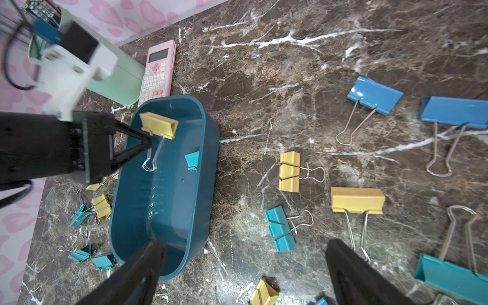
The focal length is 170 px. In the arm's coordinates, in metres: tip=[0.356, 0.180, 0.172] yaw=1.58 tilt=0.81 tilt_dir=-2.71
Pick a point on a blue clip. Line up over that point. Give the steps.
Blue clip: at (285, 244)
Where the gripper would land: (286, 222)
Offset right in the image ≈ -0.001 m
Offset up in the image ≈ -0.024 m
Image right, in the arm's axes = (cos(yaw), sin(yaw)) = (cos(1.58), sin(1.58)) = (-0.009, 1.000)
Image up, in the arm's axes = (-sin(yaw), cos(yaw)) = (-1.000, -0.009)
Move = offset right · image right + offset up · image up = -0.001 · (-0.009, 1.000) + (-0.024) · (-1.000, -0.009) = (0.024, -0.001) m
Goal = tip + move = (0.356, 0.180) + (0.024, -0.001) = (0.380, 0.179) m
Distance to move = √(0.024² + (-0.001)²) = 0.024 m
Lined up before the move (within 0.02 m)? 0.024 ≥ 0.02, so no
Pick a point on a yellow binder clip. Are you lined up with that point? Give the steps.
Yellow binder clip: at (351, 199)
Where the gripper would land: (286, 222)
Offset right in the image ≈ 0.076 m
Offset up in the image ≈ 0.027 m
Image right, in the arm's axes = (cos(yaw), sin(yaw)) = (cos(1.58), sin(1.58)) = (-0.009, 1.000)
Image up, in the arm's axes = (-sin(yaw), cos(yaw)) = (-1.000, -0.009)
Move = offset right · image right + offset up · image up = 0.076 · (-0.009, 1.000) + 0.027 · (-1.000, -0.009) = (-0.028, 0.076) m
Goal = tip + move = (0.356, 0.180) + (-0.028, 0.076) = (0.328, 0.256) m
Distance to move = √((-0.028)² + 0.076²) = 0.081 m
Lined up (within 0.02 m)? 0.081 ≥ 0.02, so no
